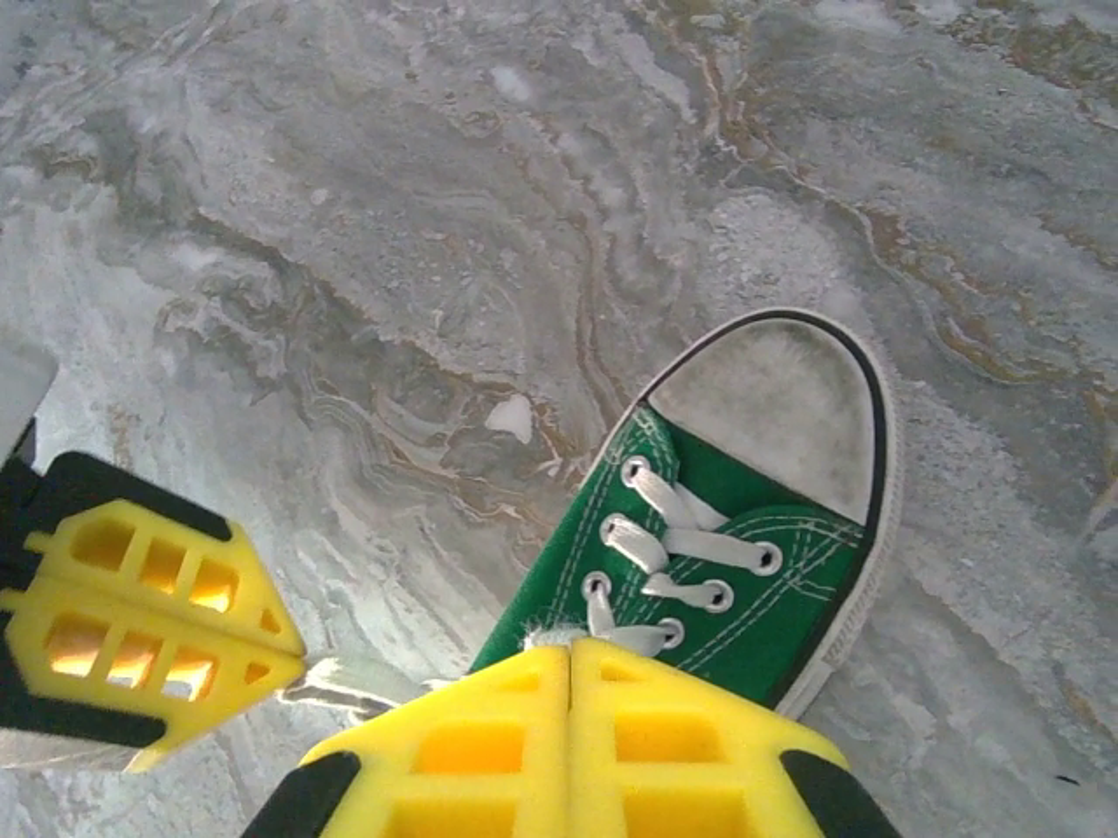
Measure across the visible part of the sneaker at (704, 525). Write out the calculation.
Real size ≈ 8.8 cm
Opposite edges: (596, 461), (863, 621)
Size in the image = √((863 − 596)² + (621 − 461)²) = 311 px
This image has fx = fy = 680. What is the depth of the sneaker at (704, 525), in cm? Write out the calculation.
Depth = focal length × real size ÷ size in the image = 680 × 8.8 ÷ 311 = 19.2 cm
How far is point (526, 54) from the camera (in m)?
0.340
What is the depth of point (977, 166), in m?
0.241
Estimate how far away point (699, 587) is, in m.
0.185
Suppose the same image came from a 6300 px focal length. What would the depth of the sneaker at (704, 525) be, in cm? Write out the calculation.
Depth = focal length × real size ÷ size in the image = 6300 × 8.8 ÷ 311 = 178.3 cm
